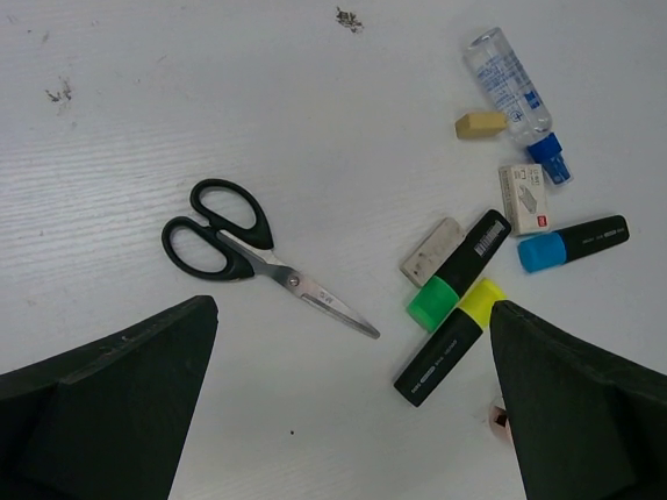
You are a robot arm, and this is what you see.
How far does the yellow-capped marker located at (466, 323) extend at its longest? Reply in plain English. Around 104 millimetres long.
teleop here, will the yellow-capped marker located at (466, 323) fit between the pads at 37 millimetres open? Return a boolean. True
Compute the depth of the beige eraser located at (477, 126) in camera coordinates. Reply in plain English. 333 millimetres or so.
Checking: how far is the yellow-capped marker located at (466, 323) from my camera right now? Reply in plain English. 324 millimetres.
what is distance of the scissors to the camera
Reply in plain English. Around 294 millimetres.
